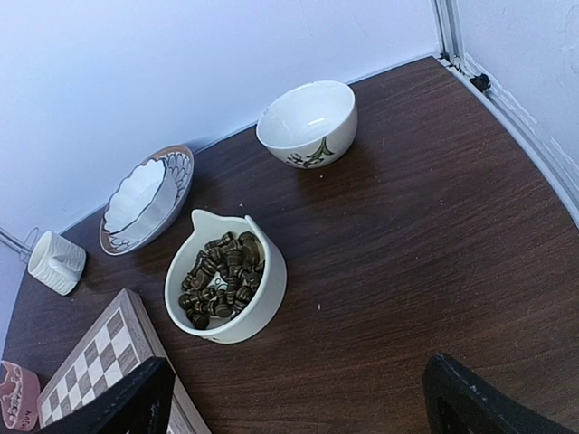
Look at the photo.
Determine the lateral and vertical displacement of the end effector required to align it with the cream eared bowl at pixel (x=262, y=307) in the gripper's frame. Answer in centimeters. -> left 2.9cm, then down 9.1cm
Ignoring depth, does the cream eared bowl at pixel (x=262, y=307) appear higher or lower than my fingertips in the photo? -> higher
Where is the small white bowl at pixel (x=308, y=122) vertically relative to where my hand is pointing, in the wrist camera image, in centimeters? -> up 4.4cm
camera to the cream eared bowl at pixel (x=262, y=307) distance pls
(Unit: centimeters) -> 25.9cm
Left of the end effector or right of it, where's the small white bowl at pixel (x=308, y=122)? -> right
